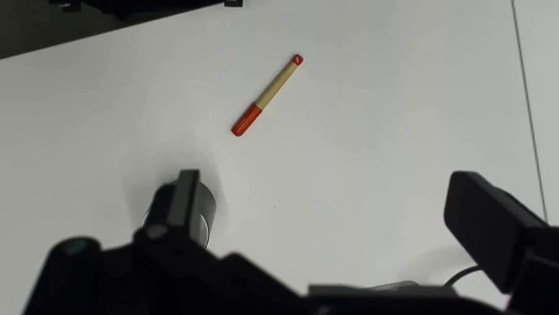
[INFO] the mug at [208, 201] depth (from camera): 0.623 meters
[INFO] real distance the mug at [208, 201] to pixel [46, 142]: 0.244 meters
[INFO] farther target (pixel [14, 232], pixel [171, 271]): Pixel [14, 232]
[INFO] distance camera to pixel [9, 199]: 0.627 meters
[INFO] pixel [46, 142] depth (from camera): 0.613 meters
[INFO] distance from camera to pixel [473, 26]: 0.595 meters
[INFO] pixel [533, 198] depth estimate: 0.644 meters
